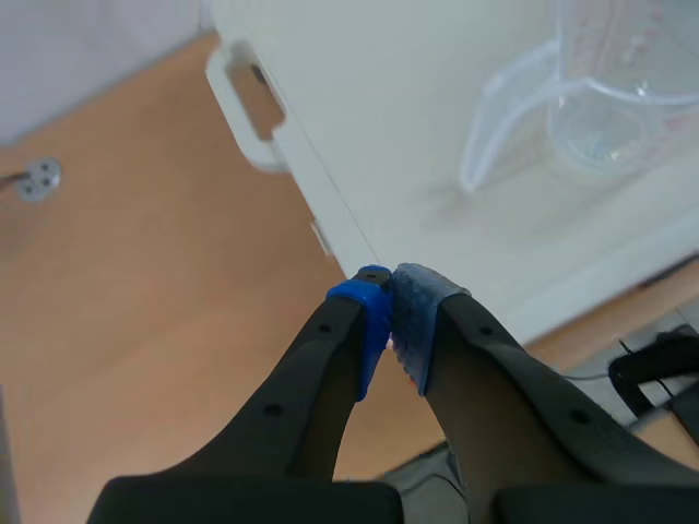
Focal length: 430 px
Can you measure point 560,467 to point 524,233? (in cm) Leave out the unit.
22.0

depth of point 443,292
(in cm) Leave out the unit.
10.7

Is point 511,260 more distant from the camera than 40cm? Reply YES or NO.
NO

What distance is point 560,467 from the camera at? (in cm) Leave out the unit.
6.0

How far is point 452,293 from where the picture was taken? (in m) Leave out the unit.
0.107

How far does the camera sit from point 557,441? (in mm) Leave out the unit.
61

